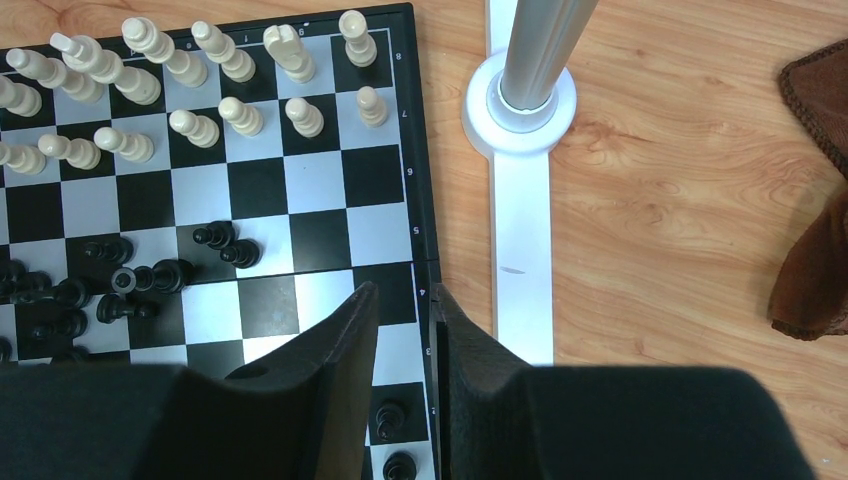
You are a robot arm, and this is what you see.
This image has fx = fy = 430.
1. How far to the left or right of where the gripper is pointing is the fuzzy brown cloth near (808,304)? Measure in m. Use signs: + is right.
0.207
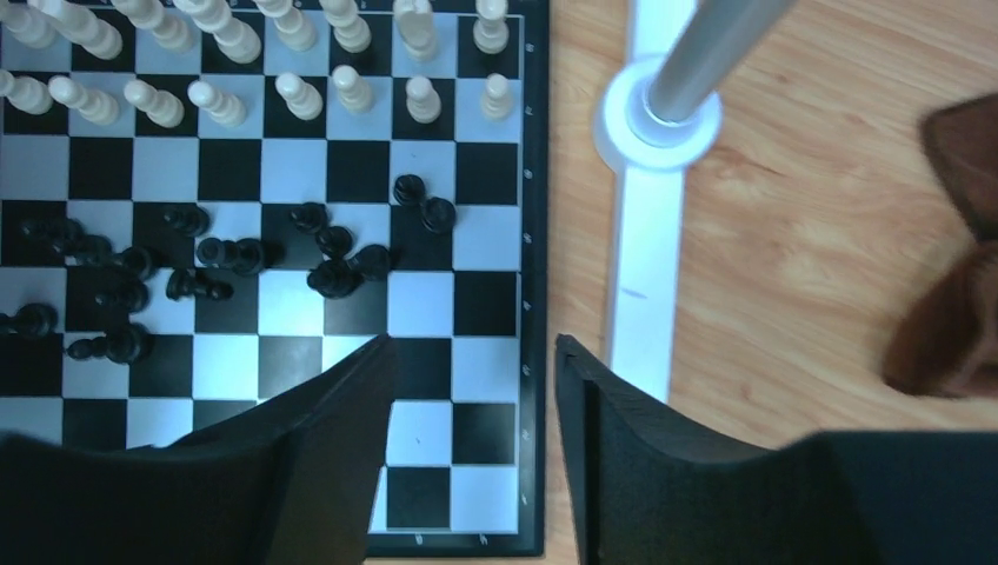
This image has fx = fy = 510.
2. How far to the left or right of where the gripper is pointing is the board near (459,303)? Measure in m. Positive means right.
-0.011
